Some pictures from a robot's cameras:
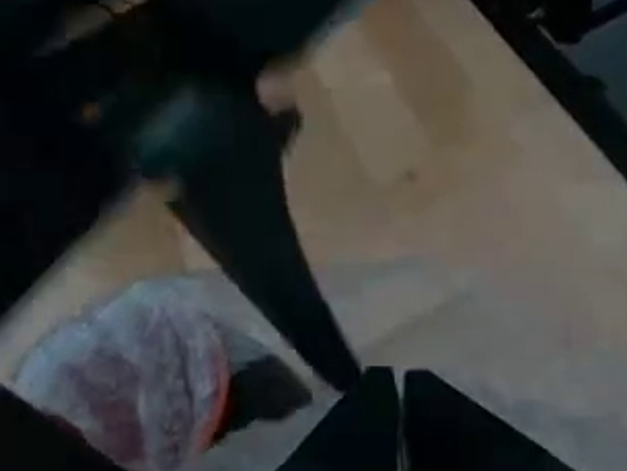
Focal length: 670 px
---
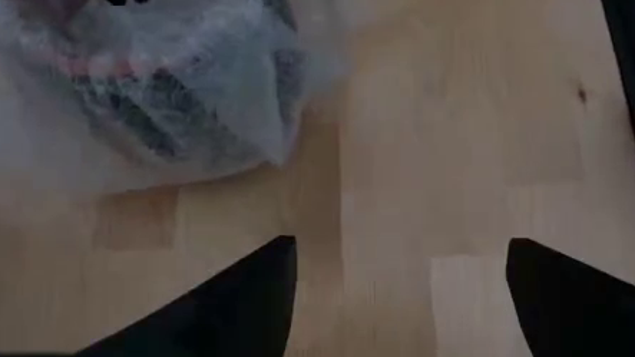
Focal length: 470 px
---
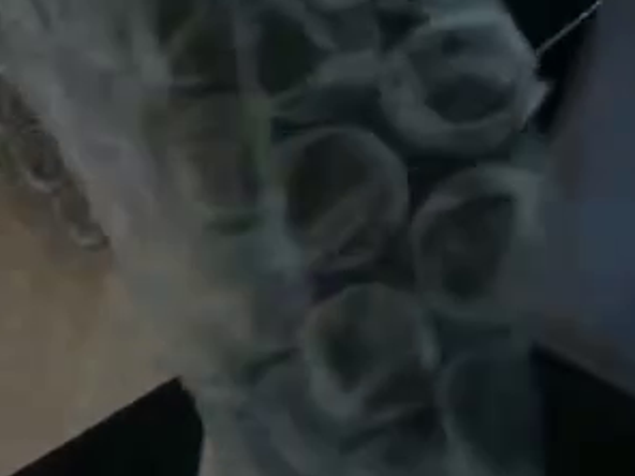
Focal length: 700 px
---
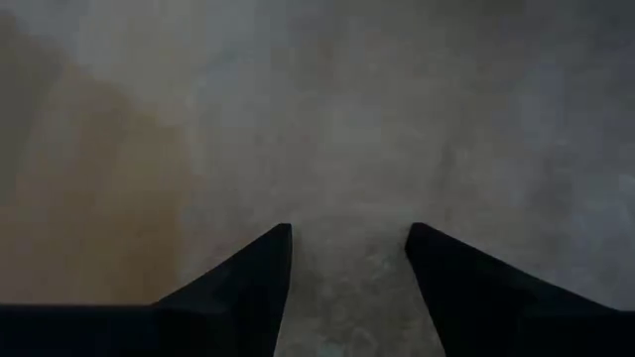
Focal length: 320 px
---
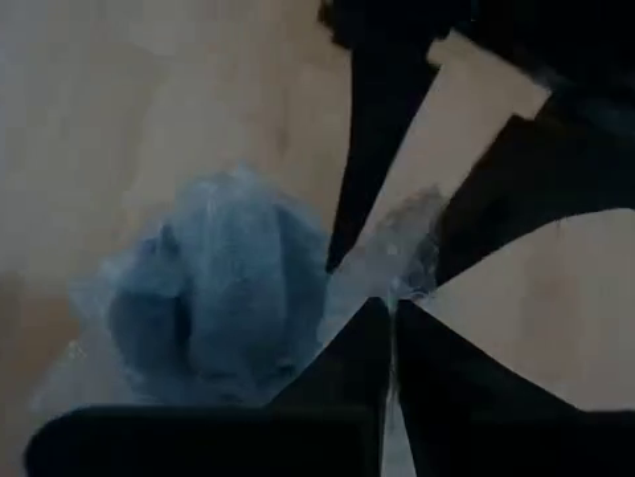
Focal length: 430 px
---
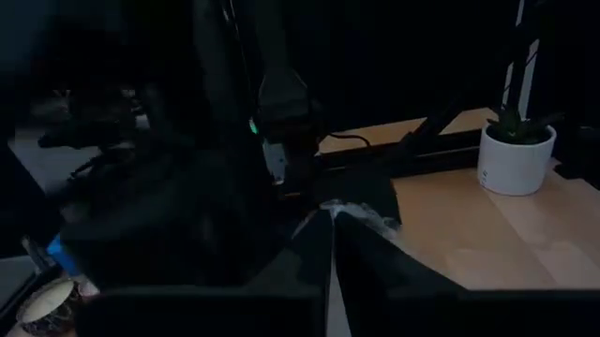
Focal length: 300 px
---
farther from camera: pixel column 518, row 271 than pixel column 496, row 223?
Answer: No.
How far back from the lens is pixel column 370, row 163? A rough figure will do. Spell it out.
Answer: Four hundred sixty-four millimetres.
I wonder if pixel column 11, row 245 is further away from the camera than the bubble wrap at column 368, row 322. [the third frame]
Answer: Yes.
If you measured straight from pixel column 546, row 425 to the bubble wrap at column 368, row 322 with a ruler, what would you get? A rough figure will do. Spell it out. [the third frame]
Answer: Thirty-two millimetres.
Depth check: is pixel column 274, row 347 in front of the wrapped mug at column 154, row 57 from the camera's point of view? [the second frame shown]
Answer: Yes.
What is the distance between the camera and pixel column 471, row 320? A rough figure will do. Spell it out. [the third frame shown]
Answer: Ninety millimetres.
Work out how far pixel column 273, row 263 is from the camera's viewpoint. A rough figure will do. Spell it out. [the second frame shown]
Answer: Eighty-nine millimetres.
